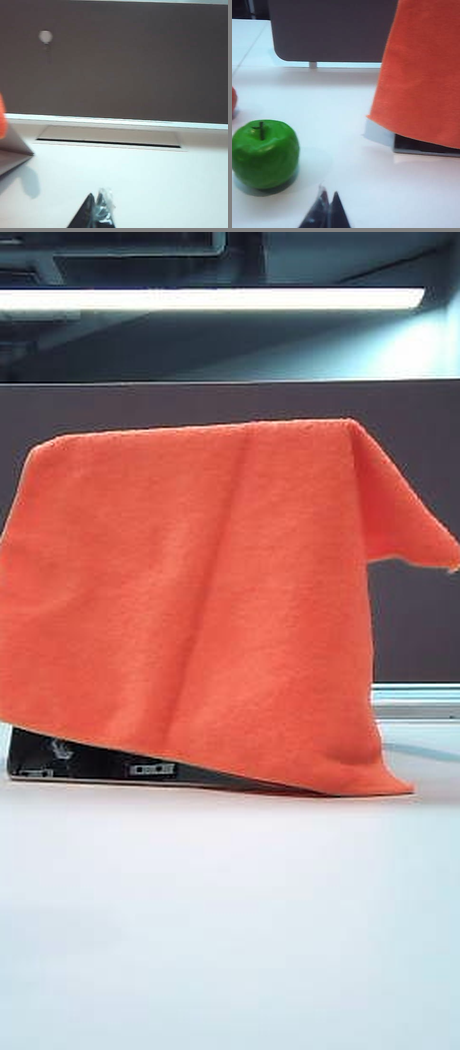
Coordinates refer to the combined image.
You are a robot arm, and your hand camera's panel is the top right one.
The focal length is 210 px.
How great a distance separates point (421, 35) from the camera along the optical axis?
0.295 m

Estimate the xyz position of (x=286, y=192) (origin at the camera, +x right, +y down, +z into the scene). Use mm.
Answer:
(-72, 96, 265)

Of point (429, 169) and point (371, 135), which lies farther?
point (371, 135)

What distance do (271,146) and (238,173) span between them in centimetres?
4.6

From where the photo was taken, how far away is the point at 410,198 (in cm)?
26.6

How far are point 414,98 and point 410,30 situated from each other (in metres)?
0.093

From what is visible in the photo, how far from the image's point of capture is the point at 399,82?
0.305 meters

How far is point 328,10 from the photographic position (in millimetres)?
551

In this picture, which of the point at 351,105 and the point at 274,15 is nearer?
the point at 351,105

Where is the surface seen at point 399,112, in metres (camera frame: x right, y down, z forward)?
(0.078, -0.002, 0.313)

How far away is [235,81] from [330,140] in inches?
12.37

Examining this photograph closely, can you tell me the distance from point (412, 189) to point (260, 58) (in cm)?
58.1

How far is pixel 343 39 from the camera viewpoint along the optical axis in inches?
23.49

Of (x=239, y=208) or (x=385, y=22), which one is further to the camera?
(x=385, y=22)

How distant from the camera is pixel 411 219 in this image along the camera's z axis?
0.797ft

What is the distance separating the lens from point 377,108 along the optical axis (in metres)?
0.318

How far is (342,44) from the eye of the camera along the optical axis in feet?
1.981
